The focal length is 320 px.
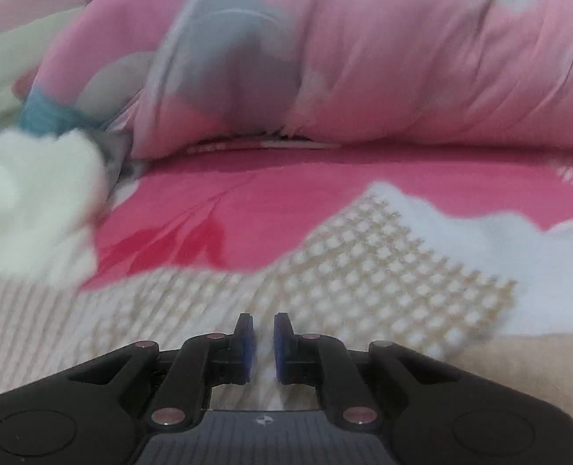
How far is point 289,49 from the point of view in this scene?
0.870ft

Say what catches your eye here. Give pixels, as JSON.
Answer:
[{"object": "sweater", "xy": [355, 276]}, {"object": "beige fleece", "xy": [531, 381]}]

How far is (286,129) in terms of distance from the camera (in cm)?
33.7

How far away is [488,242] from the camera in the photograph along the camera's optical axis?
6.64 inches

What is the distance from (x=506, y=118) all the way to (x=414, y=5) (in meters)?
0.14

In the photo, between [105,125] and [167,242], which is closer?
[167,242]

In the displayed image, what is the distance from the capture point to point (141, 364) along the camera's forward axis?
7.0cm

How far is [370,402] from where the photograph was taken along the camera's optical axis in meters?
0.06

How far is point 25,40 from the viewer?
0.65 meters

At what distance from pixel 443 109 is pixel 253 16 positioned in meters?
0.19

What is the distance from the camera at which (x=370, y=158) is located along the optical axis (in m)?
0.29

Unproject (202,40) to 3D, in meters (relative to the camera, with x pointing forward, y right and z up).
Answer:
(0.266, -0.076, 0.181)

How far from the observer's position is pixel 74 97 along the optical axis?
0.36 meters

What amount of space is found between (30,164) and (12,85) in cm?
73.8

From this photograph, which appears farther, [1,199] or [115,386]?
[1,199]

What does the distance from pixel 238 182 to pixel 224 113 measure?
0.339ft

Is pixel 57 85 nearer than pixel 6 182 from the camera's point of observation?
No

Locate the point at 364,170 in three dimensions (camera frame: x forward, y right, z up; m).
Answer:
(0.270, 0.066, 0.052)
